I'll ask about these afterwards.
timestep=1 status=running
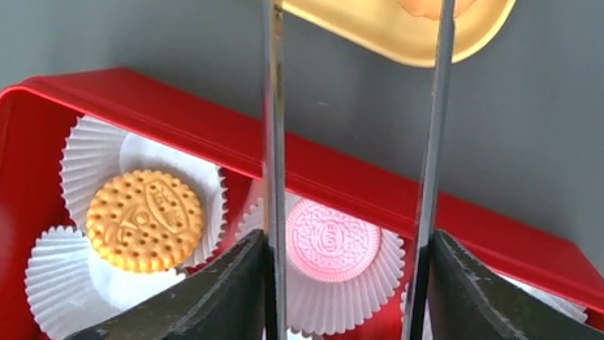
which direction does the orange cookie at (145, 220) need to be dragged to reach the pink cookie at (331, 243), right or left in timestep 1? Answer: right
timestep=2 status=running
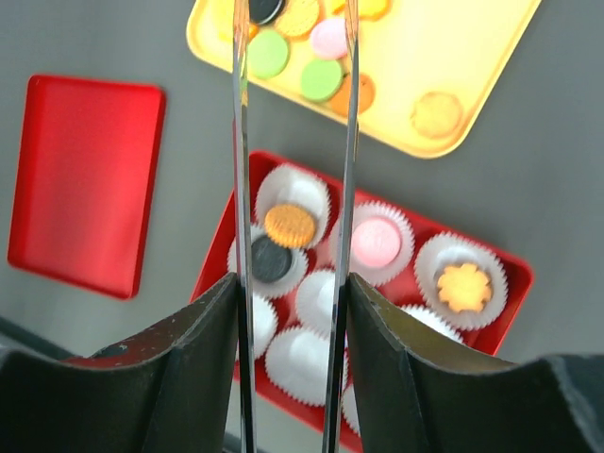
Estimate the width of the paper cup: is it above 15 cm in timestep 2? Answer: nope
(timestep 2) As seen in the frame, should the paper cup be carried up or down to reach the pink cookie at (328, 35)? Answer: up
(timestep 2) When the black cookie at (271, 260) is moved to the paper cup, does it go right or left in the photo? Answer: right
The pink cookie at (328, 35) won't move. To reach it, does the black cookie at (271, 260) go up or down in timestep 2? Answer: up
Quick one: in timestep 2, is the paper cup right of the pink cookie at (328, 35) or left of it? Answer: right
